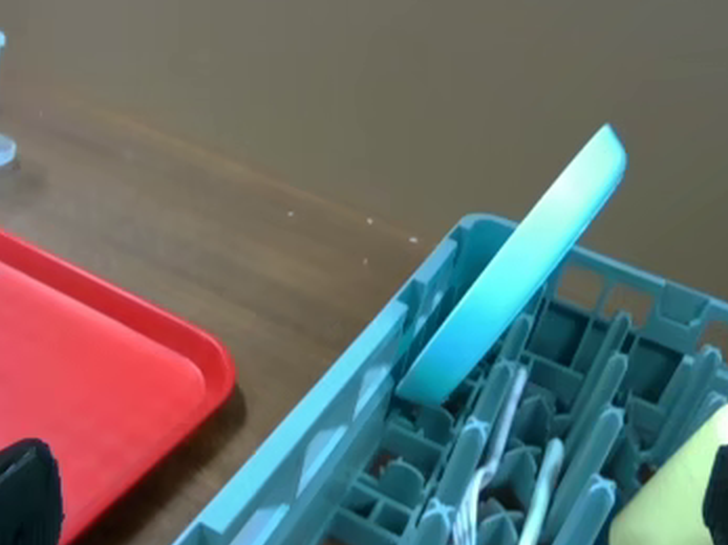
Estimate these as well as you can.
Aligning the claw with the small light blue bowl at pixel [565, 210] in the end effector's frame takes 7.9cm to the right and 4.7cm down.
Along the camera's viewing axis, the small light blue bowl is 30.1cm out.
